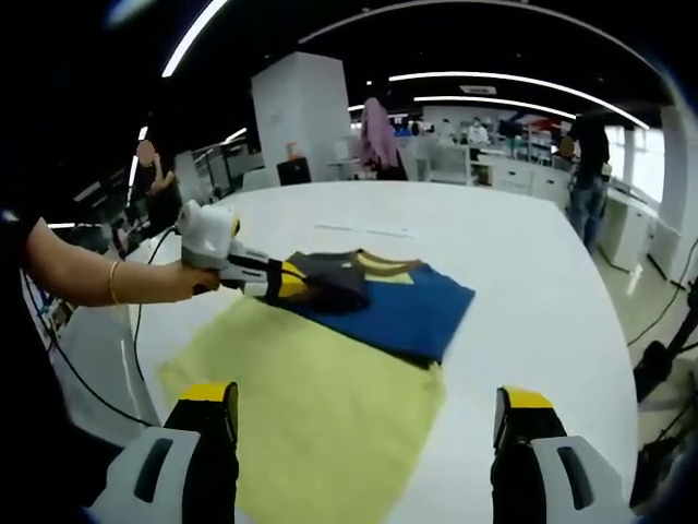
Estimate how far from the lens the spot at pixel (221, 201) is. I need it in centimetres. 161.8 centimetres
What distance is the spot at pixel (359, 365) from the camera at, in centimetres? 25.0 centimetres
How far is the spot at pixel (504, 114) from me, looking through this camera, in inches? 147.7 inches
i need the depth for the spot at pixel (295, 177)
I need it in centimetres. 268.3 centimetres
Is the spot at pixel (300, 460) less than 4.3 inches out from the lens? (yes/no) no
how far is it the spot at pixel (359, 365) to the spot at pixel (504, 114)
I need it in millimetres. 6492 millimetres
